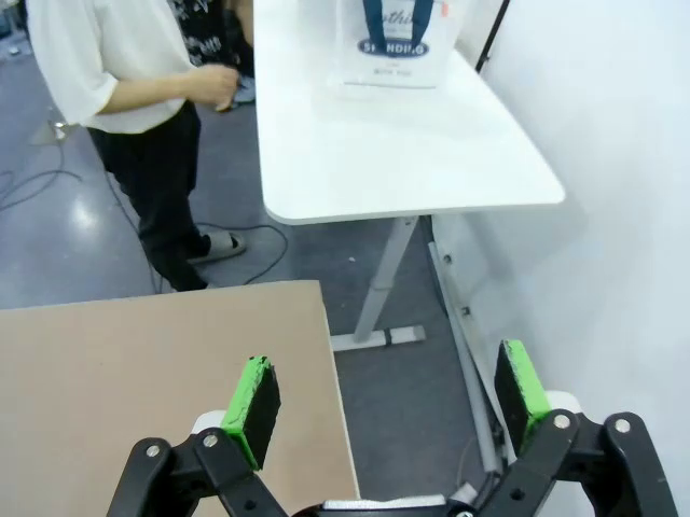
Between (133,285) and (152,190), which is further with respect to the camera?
(133,285)

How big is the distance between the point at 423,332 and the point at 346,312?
0.312 meters

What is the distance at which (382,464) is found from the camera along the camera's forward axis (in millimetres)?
1194

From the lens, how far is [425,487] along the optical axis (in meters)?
1.175

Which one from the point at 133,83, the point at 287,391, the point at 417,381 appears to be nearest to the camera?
the point at 287,391

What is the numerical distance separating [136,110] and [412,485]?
1343 millimetres

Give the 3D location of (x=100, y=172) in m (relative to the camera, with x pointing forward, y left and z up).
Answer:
(1.707, 1.291, 0.485)

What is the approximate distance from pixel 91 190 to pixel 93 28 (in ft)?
4.595

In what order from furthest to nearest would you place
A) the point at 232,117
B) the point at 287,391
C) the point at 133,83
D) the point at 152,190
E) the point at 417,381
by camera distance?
the point at 232,117 → the point at 417,381 → the point at 152,190 → the point at 133,83 → the point at 287,391

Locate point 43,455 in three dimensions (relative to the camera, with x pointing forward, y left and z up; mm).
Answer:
(302, 341, -210)

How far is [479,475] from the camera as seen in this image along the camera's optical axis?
121.5cm

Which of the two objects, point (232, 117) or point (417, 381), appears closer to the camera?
point (417, 381)

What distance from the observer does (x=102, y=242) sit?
4.865 ft

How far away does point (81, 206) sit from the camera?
1.564 m

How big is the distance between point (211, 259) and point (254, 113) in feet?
3.612

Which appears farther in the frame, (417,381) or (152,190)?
(417,381)

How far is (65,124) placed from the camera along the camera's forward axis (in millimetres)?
1879

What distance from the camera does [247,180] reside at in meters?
1.842

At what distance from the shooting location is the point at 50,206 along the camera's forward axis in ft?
4.995

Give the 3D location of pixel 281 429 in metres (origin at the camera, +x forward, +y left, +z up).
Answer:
(0.390, 0.073, -0.174)

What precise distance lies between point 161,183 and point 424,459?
1199mm

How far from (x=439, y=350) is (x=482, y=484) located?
0.548 meters

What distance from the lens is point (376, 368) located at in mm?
1395
